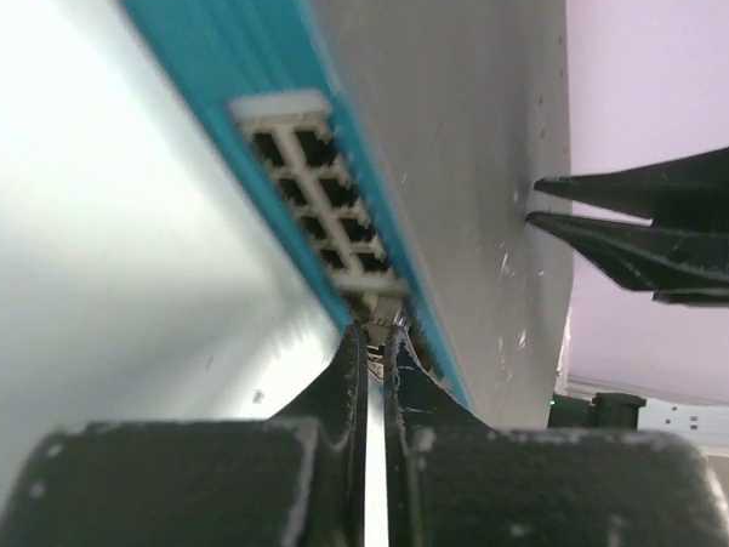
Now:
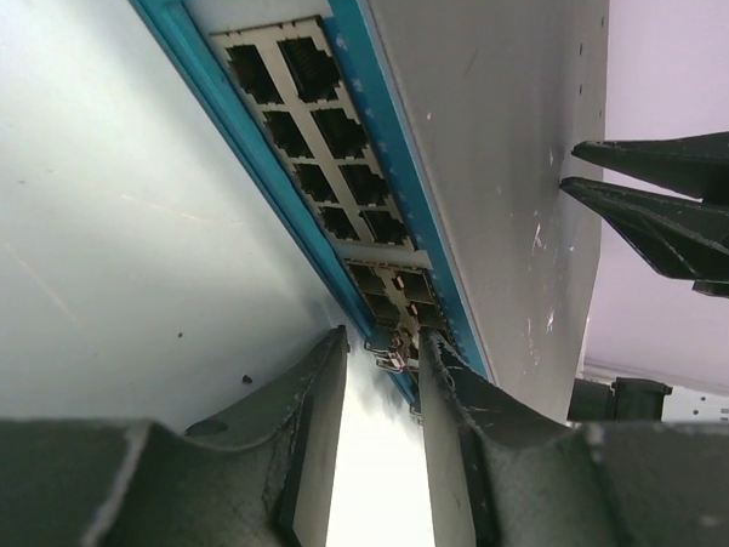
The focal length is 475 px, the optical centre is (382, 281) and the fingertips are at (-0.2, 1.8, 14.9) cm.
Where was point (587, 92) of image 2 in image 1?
[550, 134]
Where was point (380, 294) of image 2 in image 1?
[369, 317]
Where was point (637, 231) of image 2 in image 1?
[597, 252]
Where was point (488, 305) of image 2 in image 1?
[461, 325]
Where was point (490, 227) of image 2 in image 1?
[460, 259]
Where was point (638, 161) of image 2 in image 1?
[591, 191]
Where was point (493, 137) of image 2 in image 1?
[457, 184]
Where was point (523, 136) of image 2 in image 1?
[485, 179]
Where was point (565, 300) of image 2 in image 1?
[537, 320]
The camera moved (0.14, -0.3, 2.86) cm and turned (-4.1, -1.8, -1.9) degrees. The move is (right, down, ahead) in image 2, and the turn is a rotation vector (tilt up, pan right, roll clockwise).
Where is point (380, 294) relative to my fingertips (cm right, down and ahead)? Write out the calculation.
Match in image 1: (369, 317)
Lens distortion: small
Without the rotation = (369, 317) rotated by (4.1, 1.8, 1.9) degrees = (383, 283)
Shift in y = 283 - 294 = -11 px
Pixels from centre = 283 - 281 = 2 px
Depth = (focal length * move down - pixels from centre * move ahead) / shift = (475 * (-0.3) - 2 * 2.86) / (-11) = (-142.5 - 5.72) / (-11) = -148.22 / (-11) = 13.5 cm
Right of the camera = (x - centre x) * depth / focal length = (380 - 382) * 13.5 / 475 = -0.1 cm
Down from the camera = (y - centre y) * depth / focal length = (294 - 281) * 13.5 / 475 = 0.4 cm
Offset = (right, down, depth) - fingertips = (-0.1, 0.4, 13.5) - (-0.2, 1.8, 14.9) = (0.1, -1.4, -1.4) cm
Between the fingers? no
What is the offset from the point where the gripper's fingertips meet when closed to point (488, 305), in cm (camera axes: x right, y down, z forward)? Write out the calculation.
Match in image 1: (461, 325)
Lens distortion: small
Without the rotation = (461, 325) rotated by (4.1, 1.8, 1.9) degrees = (475, 294)
Shift in x = 475 - 488 = -13 px
Pixels from centre = 475 - 382 = 93 px
Depth = (focal length * move right - pixels from centre * move ahead) / shift = (475 * 0.14 - 93 * 2.86) / (-13) = (66.5 - 265.98) / (-13) = -199.48 / (-13) = 15.3 cm
Right of the camera = (x - centre x) * depth / focal length = (488 - 382) * 15.3 / 475 = 3.4 cm
Down from the camera = (y - centre y) * depth / focal length = (305 - 281) * 15.3 / 475 = 0.8 cm
Offset = (right, down, depth) - fingertips = (3.4, 0.8, 15.3) - (-0.2, 1.8, 14.9) = (3.6, -1.0, 0.4) cm
Between the fingers? maybe
